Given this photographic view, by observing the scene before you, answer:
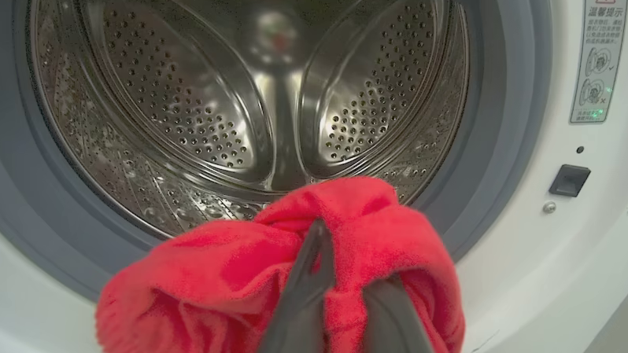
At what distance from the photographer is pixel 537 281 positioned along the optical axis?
0.880ft

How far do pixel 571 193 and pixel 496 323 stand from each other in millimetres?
115

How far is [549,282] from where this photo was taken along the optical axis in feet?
0.859

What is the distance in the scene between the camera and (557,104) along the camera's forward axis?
0.702 feet

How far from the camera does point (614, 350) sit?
2.662 feet

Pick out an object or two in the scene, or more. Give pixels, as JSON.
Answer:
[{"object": "drum", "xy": [248, 63]}]

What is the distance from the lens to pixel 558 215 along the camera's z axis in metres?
0.248

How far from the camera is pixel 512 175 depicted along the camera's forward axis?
0.237m

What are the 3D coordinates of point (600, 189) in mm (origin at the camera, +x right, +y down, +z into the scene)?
(188, 9, 234)

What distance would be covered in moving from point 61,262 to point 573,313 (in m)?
0.356

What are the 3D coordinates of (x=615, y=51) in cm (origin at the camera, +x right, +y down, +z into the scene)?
(16.5, -6.9, 19.6)

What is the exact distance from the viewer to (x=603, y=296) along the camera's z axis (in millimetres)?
256

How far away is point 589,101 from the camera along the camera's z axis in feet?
0.693

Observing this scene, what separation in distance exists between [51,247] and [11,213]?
0.030 m

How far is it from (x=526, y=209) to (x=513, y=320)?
0.304 ft
